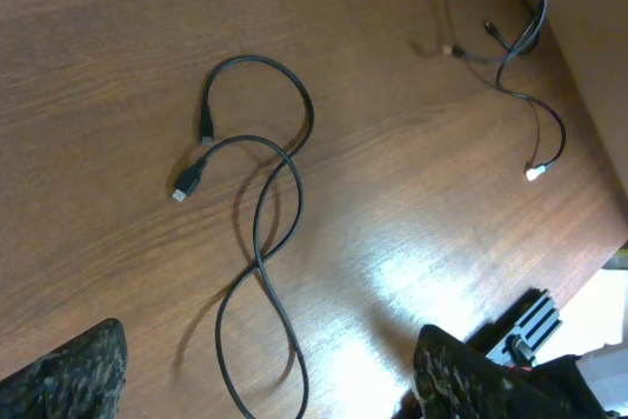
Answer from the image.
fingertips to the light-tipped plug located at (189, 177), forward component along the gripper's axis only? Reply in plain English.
Approx. 312 mm.
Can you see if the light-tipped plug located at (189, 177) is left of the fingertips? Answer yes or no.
Yes
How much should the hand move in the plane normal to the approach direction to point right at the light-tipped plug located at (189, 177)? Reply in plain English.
The gripper should go 95 mm to the left and 79 mm down.
